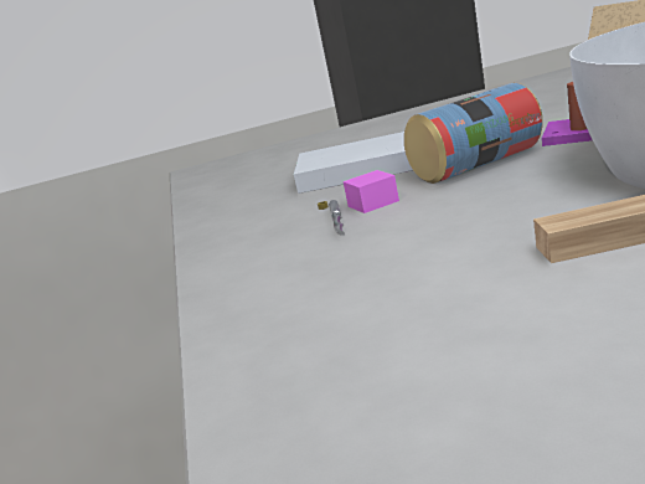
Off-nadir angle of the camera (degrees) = 71
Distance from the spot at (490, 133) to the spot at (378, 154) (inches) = 4.9
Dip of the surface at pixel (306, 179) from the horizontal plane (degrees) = 90
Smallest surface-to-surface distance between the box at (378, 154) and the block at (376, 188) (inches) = 2.5
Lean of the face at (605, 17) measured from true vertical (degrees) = 33
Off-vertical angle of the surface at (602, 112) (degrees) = 10
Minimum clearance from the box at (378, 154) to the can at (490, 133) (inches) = 0.6
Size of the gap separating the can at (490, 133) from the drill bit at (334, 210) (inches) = 3.3
